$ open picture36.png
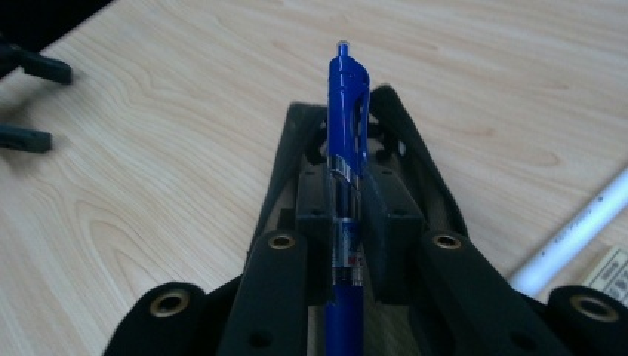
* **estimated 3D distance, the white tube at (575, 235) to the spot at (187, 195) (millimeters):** 246
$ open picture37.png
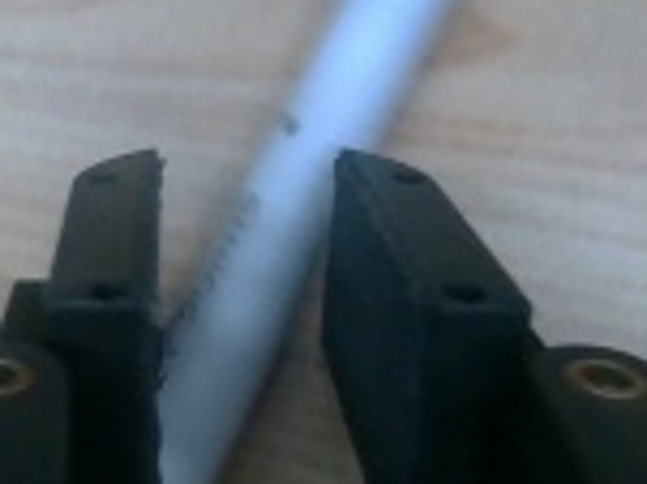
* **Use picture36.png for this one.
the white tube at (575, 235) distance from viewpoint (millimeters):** 168
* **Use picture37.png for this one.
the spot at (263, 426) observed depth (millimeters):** 110
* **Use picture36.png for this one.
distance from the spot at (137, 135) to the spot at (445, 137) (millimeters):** 258
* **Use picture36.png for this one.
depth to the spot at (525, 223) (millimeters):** 187
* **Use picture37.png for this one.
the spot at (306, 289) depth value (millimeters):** 100
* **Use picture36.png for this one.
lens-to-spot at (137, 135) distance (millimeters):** 288
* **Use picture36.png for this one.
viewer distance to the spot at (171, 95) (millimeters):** 306
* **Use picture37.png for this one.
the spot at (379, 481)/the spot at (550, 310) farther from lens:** spot at (550, 310)
